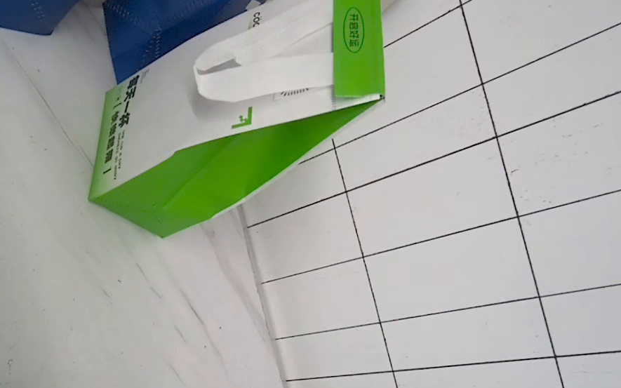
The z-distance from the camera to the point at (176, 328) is 48.0 cm.
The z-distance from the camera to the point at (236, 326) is 57.5 cm.
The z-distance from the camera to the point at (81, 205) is 41.5 cm.
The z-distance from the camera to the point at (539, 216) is 54.4 cm.
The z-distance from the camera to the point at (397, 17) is 60.1 cm.
